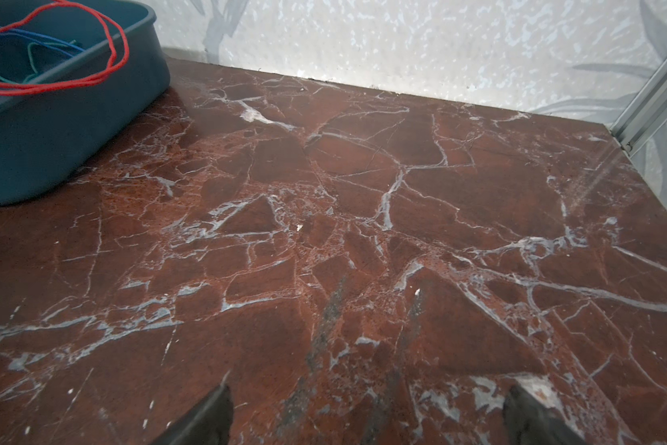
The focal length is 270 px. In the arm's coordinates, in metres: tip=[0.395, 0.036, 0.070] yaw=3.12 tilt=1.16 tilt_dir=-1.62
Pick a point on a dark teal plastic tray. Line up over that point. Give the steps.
Dark teal plastic tray: at (49, 129)
Where the gripper would land: (352, 427)
Error right in the picture ~ -0.227 m
Error up in the picture ~ 0.165 m
Picture right, in the arm's axes = (cos(yaw), sin(yaw)) = (cos(3.12), sin(3.12)) = (-1.000, 0.022)
Picture up, in the arm's axes = (-sin(yaw), cos(yaw)) = (-0.022, -1.000)
Move = error right * picture right + error up * picture up = -0.227 * (-1.000, 0.022) + 0.165 * (-0.022, -1.000) = (0.223, -0.170) m
New position = tip + move = (0.395, 0.036) + (0.223, -0.170) = (0.618, -0.134) m
Length of the move = sqrt(0.223**2 + (-0.170)**2) = 0.280 m
Lined up to begin with (within 0.02 m)? 0.280 >= 0.02, so no
